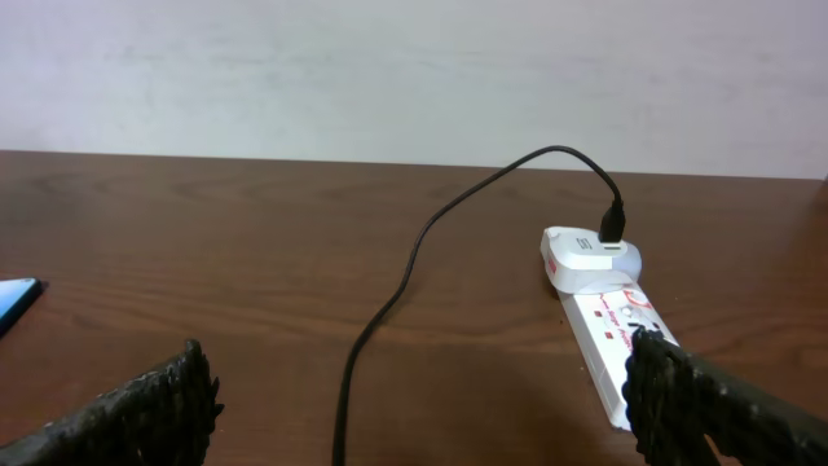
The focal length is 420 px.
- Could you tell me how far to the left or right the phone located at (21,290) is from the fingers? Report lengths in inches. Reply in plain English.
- Taken left-right from the claw, the phone located at (21,290) is located 13.0 inches left.
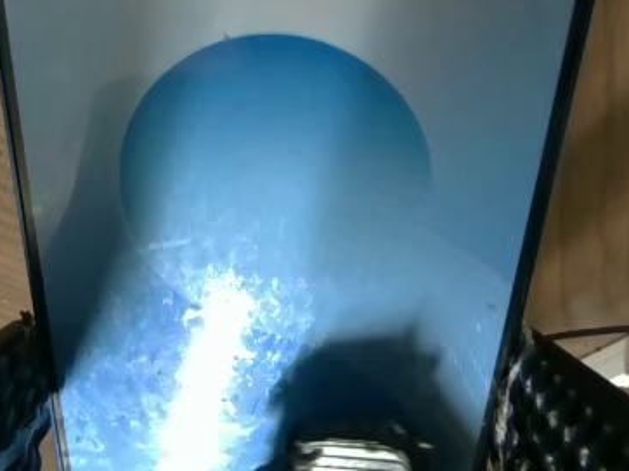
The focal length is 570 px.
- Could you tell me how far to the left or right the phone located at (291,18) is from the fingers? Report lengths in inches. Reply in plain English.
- Taken left-right from the claw, the phone located at (291,18) is located 0.1 inches right.
